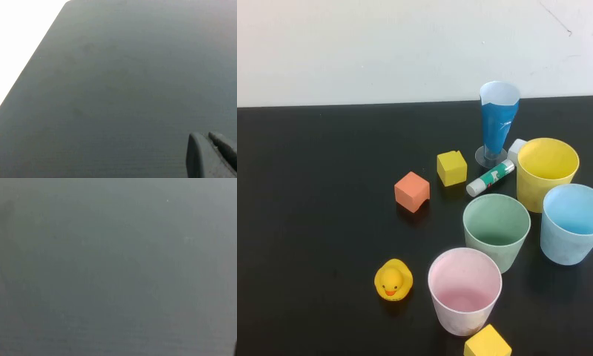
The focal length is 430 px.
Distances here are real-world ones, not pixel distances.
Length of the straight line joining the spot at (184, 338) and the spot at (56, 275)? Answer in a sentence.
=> A string stretched from the spot at (184, 338) to the spot at (56, 275) would measure 2.7 inches.
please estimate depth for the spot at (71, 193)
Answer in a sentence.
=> The camera sees the spot at (71, 193) at a depth of 10.5 inches.
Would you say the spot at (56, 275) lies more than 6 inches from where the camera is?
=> Yes.
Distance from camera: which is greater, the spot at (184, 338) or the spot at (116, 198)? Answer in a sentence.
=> Of the spot at (184, 338) and the spot at (116, 198), the one sitting further away is the spot at (116, 198).
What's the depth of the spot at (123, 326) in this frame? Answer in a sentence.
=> Measured from the camera, the spot at (123, 326) is 7.7 inches away.
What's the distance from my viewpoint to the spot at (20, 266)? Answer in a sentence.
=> The distance between the lens and the spot at (20, 266) is 8.3 inches.
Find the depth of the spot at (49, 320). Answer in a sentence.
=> Relative to the camera, the spot at (49, 320) sits at a depth of 7.5 inches.
